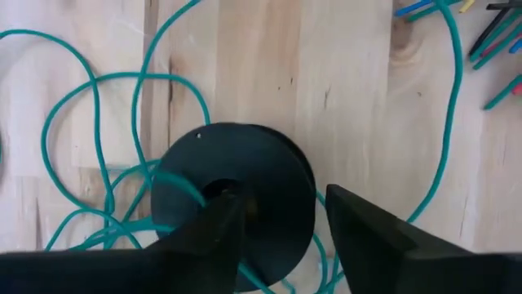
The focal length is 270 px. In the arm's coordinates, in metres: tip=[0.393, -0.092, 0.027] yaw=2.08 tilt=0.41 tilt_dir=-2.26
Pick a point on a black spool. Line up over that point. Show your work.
Black spool: pixel (269, 175)
Where the gripper would land: (287, 193)
Error right in the image ≈ -0.005 m
Error up in the image ≈ 0.009 m
Image right, in the arm's axes = (cos(yaw), sin(yaw)) = (cos(2.08), sin(2.08)) = (-0.487, 0.873)
Image up, in the arm's axes = (-sin(yaw), cos(yaw)) = (-0.873, -0.487)
Move = error right × image right + error up × image up = -0.005 × (-0.487, 0.873) + 0.009 × (-0.873, -0.487) = (-0.005, -0.009) m
New position = tip + move = (0.393, -0.092) + (-0.005, -0.009) = (0.388, -0.101) m
Distance to move = √((-0.005)² + (-0.009)²) = 0.010 m
Lined up already (within 0.02 m)? 0.010 < 0.02, so yes
